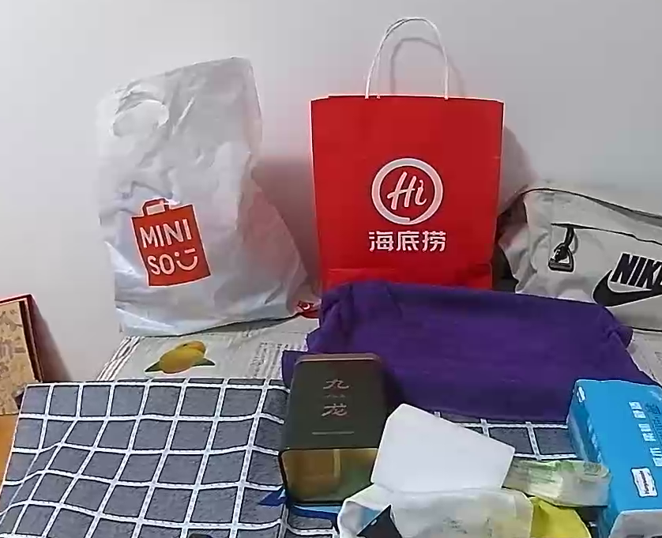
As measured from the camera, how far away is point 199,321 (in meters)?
0.595

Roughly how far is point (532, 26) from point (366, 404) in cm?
59.2

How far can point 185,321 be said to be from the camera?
59.7 cm

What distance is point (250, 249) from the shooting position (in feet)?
1.831

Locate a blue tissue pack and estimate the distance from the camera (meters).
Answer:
(641,464), 0.268 meters

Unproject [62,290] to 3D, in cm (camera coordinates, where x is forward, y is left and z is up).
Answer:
(78.0, 48.4, -0.5)

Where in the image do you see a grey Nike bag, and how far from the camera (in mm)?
(626, 257), 548 mm

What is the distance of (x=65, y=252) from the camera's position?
75.6 centimetres

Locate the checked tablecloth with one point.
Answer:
(140, 451)

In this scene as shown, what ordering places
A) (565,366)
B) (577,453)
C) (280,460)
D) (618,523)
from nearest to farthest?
1. (618,523)
2. (280,460)
3. (577,453)
4. (565,366)

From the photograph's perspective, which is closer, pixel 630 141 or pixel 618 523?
pixel 618 523

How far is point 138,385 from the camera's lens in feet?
1.546

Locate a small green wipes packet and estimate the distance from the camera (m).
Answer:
(558, 479), 0.254 m

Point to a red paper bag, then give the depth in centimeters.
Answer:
[406,191], 58.6 centimeters

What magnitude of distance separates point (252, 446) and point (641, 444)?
31.9 cm

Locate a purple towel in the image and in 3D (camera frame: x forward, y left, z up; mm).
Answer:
(464, 346), at (531, -151, -86)

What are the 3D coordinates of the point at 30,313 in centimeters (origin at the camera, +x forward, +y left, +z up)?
(79.4, 57.3, -3.9)

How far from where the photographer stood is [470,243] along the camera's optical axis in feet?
1.968

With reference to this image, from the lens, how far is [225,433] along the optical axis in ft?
1.360

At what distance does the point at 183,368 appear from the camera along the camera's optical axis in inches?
21.03

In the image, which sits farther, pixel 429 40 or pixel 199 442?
pixel 429 40

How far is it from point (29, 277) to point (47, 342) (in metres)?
0.131

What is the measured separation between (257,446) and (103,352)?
55.9cm
